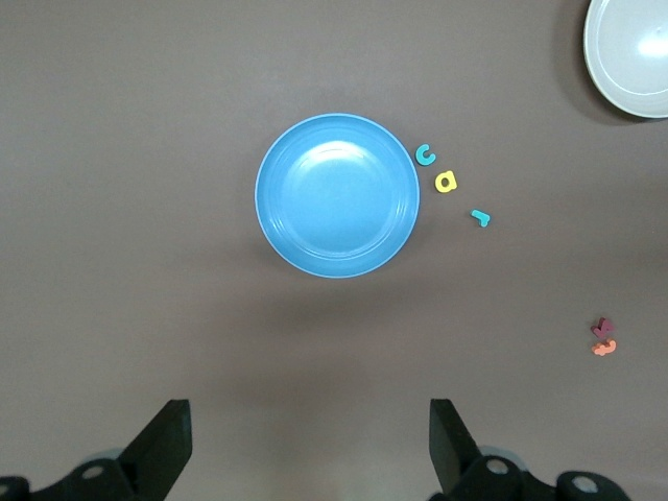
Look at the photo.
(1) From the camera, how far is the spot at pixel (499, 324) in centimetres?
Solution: Roughly 55.6 centimetres from the viewpoint.
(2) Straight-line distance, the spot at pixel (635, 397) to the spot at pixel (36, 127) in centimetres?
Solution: Just about 88.4 centimetres.
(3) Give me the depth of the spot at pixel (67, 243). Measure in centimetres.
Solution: I'd say 51.7 centimetres.
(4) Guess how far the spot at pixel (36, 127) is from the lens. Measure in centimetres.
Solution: About 48.3 centimetres.
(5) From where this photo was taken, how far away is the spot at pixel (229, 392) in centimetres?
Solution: I'd estimate 57.1 centimetres.
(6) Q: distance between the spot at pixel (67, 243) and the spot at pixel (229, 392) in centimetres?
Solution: That's roughly 29.1 centimetres.
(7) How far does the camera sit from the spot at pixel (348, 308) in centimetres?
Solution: The spot at pixel (348, 308) sits about 54.6 centimetres away.
